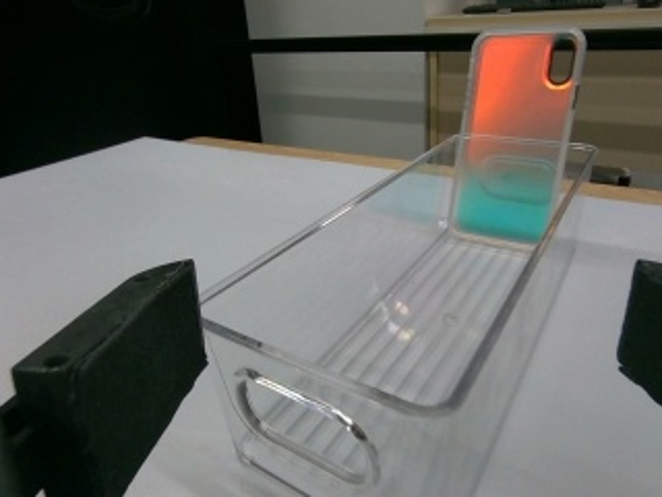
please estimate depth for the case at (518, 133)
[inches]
About 12.0 in.
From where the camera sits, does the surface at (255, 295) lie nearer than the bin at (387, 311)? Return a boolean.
True
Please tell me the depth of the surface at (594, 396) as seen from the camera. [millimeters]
About 193 mm.
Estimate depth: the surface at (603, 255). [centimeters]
About 29.7 cm.
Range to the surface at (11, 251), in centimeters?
About 39.4 cm.
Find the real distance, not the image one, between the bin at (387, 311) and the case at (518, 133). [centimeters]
About 15.7 cm.
